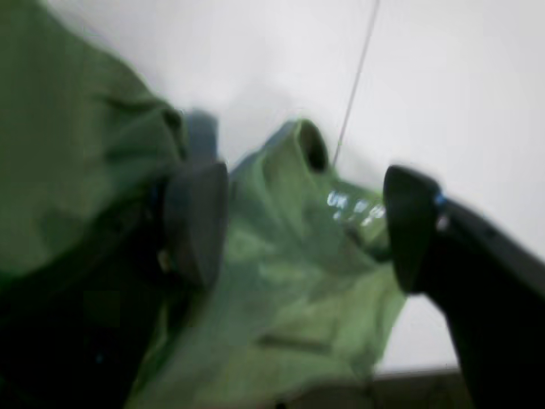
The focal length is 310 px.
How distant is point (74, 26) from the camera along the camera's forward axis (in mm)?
135

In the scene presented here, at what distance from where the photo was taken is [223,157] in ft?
0.559

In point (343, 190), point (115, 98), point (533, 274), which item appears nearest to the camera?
point (533, 274)

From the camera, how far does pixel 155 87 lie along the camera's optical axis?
0.151 m

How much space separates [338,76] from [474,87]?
0.293 ft

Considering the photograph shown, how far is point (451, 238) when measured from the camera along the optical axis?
69 millimetres

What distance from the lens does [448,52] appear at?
0.551 ft

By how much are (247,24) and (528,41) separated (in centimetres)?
16.9

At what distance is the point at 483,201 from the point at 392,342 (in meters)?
0.141

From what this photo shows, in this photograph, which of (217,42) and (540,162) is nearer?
(217,42)

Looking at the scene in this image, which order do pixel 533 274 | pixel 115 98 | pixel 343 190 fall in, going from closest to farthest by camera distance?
1. pixel 533 274
2. pixel 115 98
3. pixel 343 190

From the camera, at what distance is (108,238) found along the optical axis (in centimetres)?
7.4

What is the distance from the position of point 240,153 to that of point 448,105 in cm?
13.0

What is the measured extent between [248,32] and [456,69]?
121 mm

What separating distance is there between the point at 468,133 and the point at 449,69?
4.5cm

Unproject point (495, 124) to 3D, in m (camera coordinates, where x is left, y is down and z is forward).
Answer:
(-0.148, -0.053, 0.192)

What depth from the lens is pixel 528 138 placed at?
0.201 m

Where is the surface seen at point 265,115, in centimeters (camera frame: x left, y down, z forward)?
(0.3, -4.7, 16.6)

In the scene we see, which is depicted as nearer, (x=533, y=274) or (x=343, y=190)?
(x=533, y=274)

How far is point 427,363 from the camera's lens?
0.943 feet

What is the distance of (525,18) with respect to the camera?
0.167 m

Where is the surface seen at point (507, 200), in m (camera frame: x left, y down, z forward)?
(-0.180, -0.003, 0.221)
